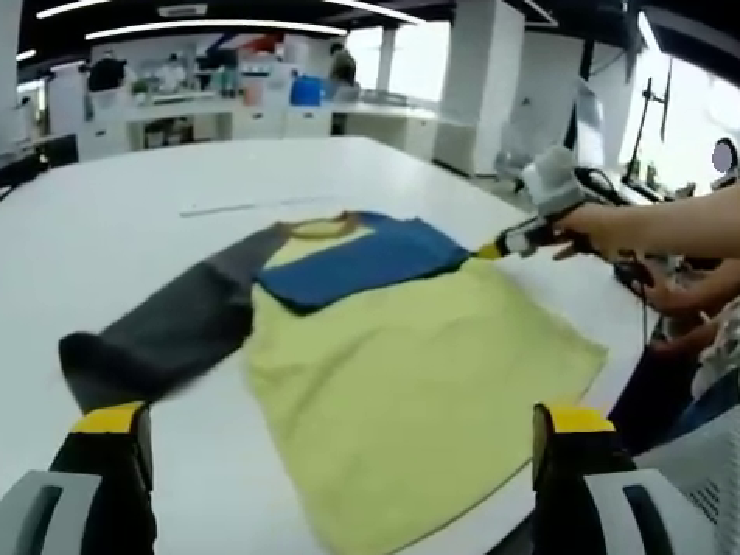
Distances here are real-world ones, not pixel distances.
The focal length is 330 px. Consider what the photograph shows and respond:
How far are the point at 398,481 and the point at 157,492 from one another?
0.536ft

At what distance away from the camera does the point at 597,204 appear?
12.82 inches

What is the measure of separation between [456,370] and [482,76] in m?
4.163

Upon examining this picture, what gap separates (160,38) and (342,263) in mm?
6137

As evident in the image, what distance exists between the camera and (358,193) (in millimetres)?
650

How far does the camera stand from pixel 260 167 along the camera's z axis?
73.3cm

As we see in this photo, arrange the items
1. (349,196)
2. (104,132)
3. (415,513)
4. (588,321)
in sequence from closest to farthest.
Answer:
(415,513) → (588,321) → (349,196) → (104,132)

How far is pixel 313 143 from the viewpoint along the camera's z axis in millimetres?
1031

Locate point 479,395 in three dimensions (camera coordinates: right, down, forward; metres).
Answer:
(0.098, 0.104, 0.268)

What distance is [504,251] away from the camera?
1.395 ft

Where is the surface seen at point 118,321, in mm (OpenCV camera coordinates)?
(-254, 46, 263)

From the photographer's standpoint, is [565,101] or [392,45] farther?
[392,45]

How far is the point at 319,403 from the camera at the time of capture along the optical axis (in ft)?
0.786

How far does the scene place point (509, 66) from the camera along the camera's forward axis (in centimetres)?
333.5

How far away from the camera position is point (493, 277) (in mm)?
443

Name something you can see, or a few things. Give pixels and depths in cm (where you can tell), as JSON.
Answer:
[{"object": "white worktop", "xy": [33, 279]}, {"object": "dark grey sleeve", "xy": [165, 322], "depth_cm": 27.2}, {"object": "yellow shirt", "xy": [428, 370], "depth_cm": 28.7}]

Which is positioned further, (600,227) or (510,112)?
(510,112)

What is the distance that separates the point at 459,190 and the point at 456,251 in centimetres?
38.8
